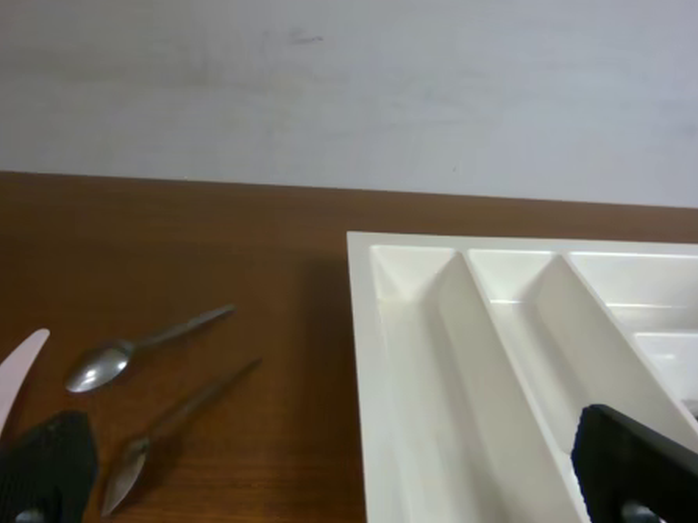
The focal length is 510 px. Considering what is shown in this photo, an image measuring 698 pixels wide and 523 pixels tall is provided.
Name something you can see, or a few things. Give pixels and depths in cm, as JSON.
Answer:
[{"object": "spoons", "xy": [105, 364], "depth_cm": 32.4}, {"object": "tray", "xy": [447, 395], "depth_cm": 34.6}, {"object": "knife", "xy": [2, 394], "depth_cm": 31.1}]

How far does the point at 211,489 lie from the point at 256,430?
4.5cm

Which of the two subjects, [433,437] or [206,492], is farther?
[433,437]

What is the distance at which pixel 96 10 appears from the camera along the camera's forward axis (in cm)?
51.4

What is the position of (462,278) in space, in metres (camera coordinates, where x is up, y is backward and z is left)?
(-0.013, -0.399, -0.089)

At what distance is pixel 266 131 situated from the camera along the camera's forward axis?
580 mm

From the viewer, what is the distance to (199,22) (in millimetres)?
521

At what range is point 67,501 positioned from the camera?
0.281 ft

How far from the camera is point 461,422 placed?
1.075ft

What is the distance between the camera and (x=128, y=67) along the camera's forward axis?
542mm

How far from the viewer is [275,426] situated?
0.308m

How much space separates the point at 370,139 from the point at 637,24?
11.92 inches

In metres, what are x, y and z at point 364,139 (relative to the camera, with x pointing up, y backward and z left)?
(0.141, -0.587, -0.018)

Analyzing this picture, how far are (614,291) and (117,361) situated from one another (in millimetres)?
390

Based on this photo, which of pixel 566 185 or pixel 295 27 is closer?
pixel 295 27

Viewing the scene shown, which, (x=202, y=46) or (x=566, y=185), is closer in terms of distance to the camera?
(x=202, y=46)

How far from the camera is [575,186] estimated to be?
2.035 ft

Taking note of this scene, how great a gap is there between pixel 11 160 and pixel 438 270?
20.63 inches
